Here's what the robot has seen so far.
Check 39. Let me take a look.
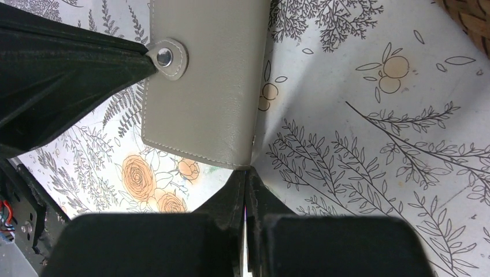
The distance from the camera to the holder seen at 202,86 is 0.133 m.
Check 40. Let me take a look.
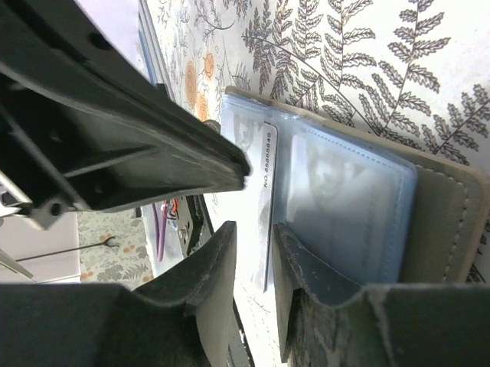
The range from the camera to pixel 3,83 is 0.125 m.
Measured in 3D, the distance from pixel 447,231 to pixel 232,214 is 0.156 m.
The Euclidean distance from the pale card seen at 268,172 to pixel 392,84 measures 0.070 m.
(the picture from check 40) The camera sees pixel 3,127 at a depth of 0.131 m.
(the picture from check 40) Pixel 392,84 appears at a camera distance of 0.092 m.
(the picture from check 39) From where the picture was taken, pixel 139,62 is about 0.130 m away.
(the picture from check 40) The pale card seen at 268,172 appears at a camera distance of 0.151 m.
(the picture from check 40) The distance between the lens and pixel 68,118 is 0.137 m.
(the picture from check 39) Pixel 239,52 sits 0.123 m from the camera.
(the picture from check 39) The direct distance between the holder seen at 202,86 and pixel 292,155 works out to 0.061 m.
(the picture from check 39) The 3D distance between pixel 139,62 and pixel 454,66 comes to 0.144 m.
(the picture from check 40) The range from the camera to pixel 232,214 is 0.221 m.
